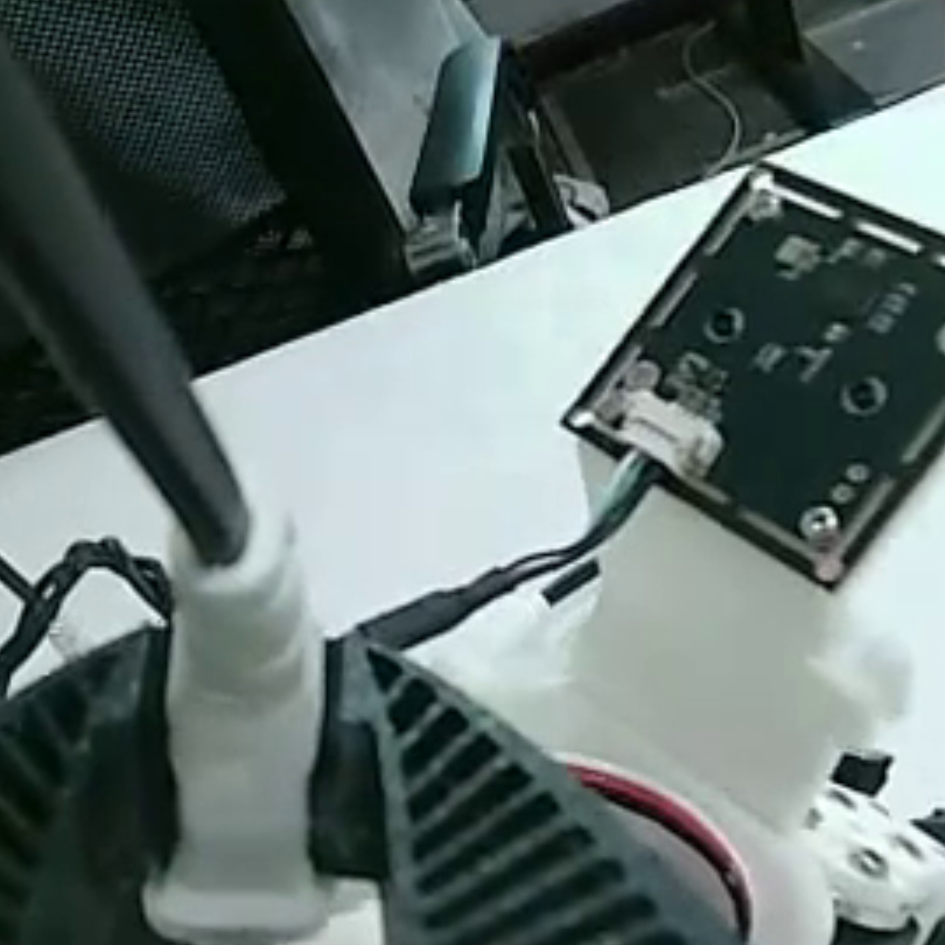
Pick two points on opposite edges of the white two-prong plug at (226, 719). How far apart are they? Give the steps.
True span ≈ 1.2 cm
Edges: (166, 719), (323, 719)
Apparent span = 323 - 166 = 157 px
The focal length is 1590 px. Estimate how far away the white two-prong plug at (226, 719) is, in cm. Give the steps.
Distance from the camera = focal length × true span / apparent span = 1590 × 1.2 / 157 = 12.2 cm
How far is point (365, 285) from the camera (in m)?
0.711
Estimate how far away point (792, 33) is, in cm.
153.9
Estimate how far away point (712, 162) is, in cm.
145.7
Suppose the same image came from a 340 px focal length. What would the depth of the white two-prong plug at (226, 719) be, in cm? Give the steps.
Distance from the camera = focal length × true span / apparent span = 340 × 1.2 / 157 = 2.6 cm
